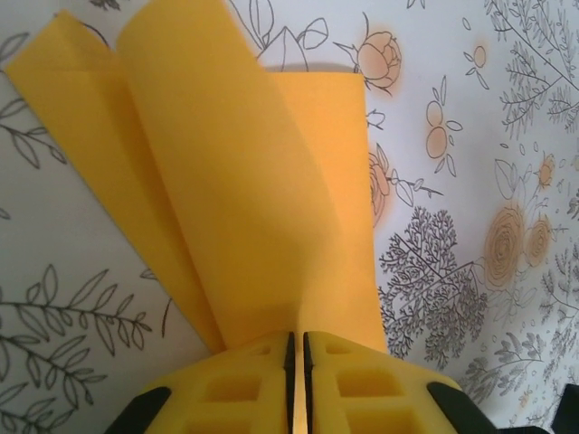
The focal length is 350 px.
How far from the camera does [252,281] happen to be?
8.4cm

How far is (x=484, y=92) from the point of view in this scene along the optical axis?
0.463 feet

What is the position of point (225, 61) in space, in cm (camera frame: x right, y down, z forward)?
(-1.4, -3.2, 7.2)

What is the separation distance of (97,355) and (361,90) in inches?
3.60

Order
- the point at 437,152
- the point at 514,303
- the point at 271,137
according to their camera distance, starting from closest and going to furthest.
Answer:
1. the point at 271,137
2. the point at 437,152
3. the point at 514,303

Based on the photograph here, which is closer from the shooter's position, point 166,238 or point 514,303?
point 166,238

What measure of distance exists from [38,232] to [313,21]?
7.8 cm

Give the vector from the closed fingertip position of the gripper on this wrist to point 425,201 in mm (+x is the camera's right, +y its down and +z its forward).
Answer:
(46, -40, 33)

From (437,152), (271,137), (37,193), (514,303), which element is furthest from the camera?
(514,303)

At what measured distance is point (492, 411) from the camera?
0.186 m

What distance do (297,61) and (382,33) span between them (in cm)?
3.4

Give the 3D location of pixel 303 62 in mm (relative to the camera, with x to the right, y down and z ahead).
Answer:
(3, -39, 89)

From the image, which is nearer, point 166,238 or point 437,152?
point 166,238

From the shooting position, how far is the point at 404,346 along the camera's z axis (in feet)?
0.428

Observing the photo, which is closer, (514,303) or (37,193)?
(37,193)

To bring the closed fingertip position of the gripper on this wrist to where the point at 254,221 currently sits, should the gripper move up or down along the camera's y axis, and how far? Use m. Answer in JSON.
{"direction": "up", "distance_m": 0.034}

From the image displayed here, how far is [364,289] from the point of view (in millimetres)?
111

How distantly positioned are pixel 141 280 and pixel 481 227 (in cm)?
14.0

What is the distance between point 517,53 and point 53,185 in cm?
18.1

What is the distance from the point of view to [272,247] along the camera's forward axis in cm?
8.5

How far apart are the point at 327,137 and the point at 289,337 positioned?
5.2cm

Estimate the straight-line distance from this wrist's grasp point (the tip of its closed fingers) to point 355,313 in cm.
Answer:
2.5

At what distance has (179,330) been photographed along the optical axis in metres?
0.079

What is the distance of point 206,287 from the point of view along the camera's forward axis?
7.9 centimetres

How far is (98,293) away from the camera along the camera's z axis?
0.068 m

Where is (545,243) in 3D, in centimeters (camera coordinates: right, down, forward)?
(14.4, 1.5, 19.9)

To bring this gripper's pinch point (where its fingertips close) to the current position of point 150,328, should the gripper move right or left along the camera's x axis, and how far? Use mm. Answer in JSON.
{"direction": "left", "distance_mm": 32}
